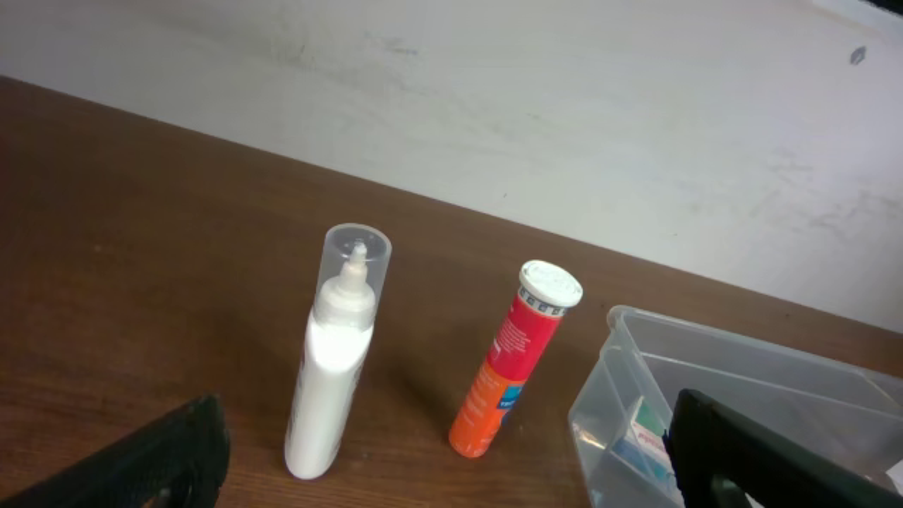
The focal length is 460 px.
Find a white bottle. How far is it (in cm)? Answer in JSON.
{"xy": [359, 247], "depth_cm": 20.0}
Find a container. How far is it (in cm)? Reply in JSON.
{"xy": [823, 401], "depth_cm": 35.9}
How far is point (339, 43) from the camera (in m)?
0.53
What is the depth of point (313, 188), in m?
0.54
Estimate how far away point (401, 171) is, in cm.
60.8
